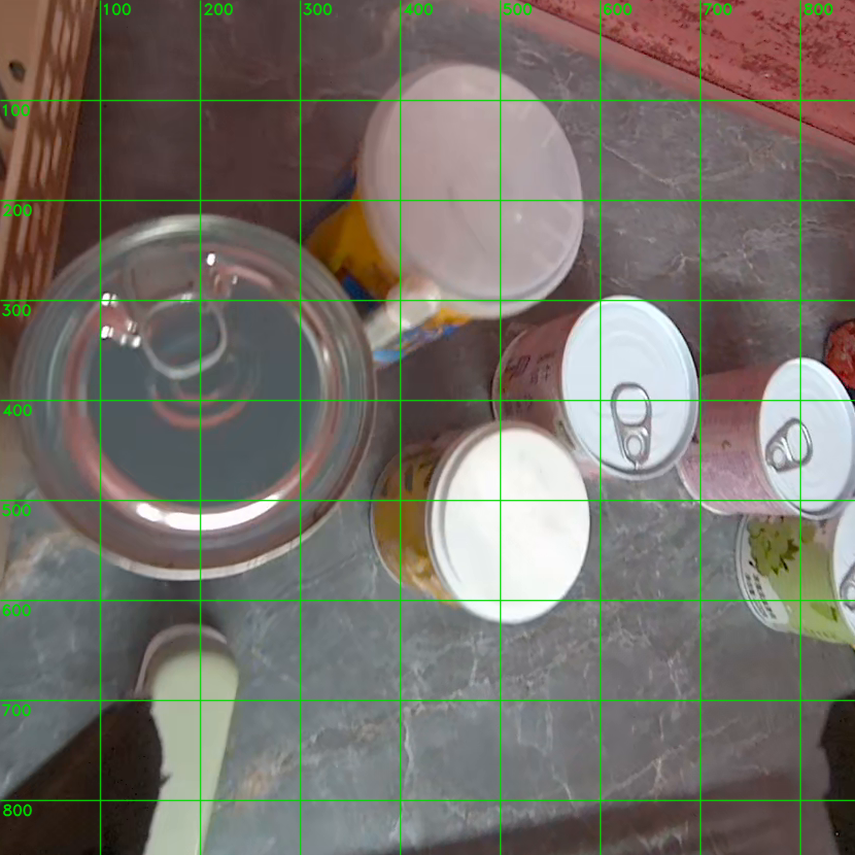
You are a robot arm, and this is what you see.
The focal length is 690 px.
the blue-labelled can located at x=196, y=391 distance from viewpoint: 17.8 cm
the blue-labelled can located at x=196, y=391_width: 8.6 cm
